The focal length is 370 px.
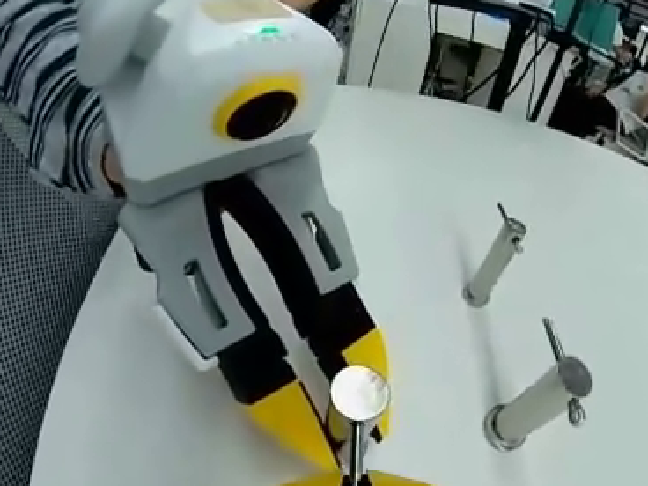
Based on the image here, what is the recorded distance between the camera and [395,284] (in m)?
0.229

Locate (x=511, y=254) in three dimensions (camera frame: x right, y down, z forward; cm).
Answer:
(10.3, 0.3, 18.9)

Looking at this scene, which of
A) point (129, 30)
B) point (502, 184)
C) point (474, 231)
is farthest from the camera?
point (502, 184)

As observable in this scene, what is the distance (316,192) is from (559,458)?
18.9cm

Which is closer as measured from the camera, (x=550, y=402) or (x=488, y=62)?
(x=550, y=402)

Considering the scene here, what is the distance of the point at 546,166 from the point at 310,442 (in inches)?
16.16

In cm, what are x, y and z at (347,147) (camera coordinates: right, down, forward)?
(2.2, -9.2, 34.7)

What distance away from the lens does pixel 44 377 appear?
0.592 ft

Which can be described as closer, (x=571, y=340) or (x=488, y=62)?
(x=571, y=340)

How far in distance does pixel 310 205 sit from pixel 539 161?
1.190 feet

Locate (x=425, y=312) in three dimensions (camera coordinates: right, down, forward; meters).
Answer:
(0.061, 0.041, 0.215)

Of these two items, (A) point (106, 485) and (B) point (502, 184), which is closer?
(A) point (106, 485)

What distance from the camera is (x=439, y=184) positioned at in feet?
1.039

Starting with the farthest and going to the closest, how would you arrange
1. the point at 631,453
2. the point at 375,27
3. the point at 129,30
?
the point at 375,27
the point at 631,453
the point at 129,30

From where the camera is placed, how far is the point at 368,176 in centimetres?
31.2

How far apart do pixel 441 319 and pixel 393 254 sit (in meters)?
0.057

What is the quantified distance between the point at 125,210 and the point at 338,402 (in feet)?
0.325

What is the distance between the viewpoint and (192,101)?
87 mm

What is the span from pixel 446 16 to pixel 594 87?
1009 mm

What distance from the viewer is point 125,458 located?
13.9 centimetres

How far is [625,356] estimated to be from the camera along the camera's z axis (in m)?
0.201

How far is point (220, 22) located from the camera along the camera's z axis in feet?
0.271

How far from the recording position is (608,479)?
0.137 metres
